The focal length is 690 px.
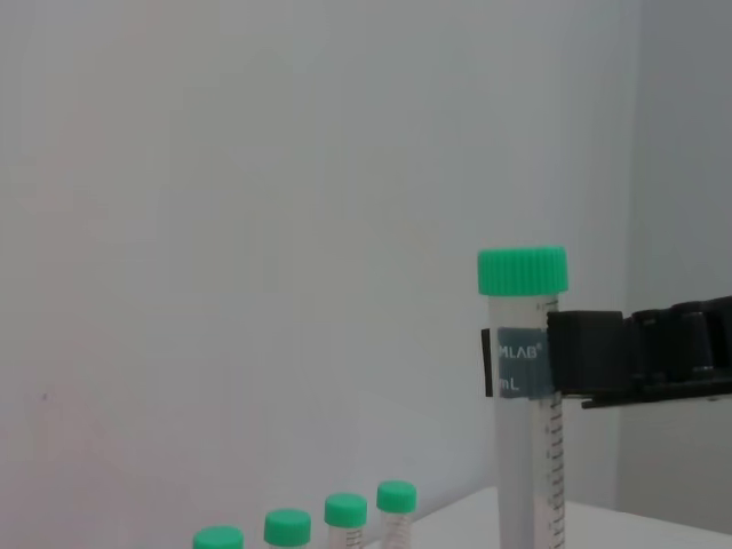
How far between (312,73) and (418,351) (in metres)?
0.294

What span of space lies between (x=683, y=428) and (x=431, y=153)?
0.646m

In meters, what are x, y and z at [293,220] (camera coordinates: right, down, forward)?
(-0.051, -0.046, 0.551)

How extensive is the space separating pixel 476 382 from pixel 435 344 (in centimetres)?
10.3

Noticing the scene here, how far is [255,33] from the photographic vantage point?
0.512 metres

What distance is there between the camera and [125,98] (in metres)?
0.431

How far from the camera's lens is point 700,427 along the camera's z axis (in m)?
1.038

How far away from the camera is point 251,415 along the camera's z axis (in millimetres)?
525

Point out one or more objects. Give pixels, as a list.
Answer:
- test tube [523, 459]

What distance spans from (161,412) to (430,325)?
0.330 meters

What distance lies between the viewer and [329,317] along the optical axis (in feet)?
1.944

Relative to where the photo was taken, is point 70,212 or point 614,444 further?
point 614,444

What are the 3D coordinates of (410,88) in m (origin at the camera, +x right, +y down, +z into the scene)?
(0.049, -0.180, 0.666)

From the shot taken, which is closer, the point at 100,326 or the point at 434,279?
the point at 100,326

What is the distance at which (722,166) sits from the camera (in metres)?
1.013

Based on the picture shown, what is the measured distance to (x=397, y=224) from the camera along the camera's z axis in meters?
0.662

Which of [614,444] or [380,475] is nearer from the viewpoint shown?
[380,475]

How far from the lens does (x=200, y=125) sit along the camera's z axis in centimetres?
47.6
